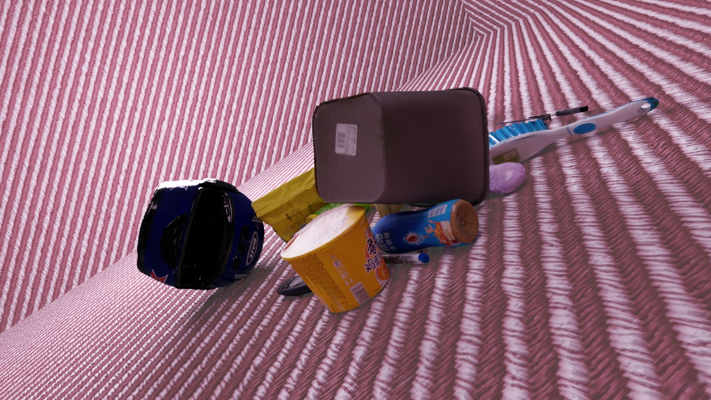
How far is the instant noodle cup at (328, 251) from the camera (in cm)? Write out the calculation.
Edges: (311, 221), (376, 294)
Physical size across the line of sight ≈ 14.4 cm
Size in pixels = √((376 - 311)² + (294 - 221)²) = 98 px
Focal length ≈ 510 px
Distance = focal length · physical size / size in pixels = 510 · 14.4 / 98 = 74.9 cm
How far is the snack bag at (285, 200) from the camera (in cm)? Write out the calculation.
Edges: (252, 207), (314, 170)
Physical size across the line of sight ≈ 15.9 cm
Size in pixels = √((314 - 252)² + (207 - 170)²) = 72 px
Distance = focal length · physical size / size in pixels = 510 · 15.9 / 72 = 112.6 cm
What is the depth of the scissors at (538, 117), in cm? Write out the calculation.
Edges: (499, 124), (588, 106)
Physical size across the line of sight ≈ 17.1 cm
Size in pixels = √((588 - 499)² + (124 - 106)²) = 91 px
Distance = focal length · physical size / size in pixels = 510 · 17.1 / 91 = 95.8 cm
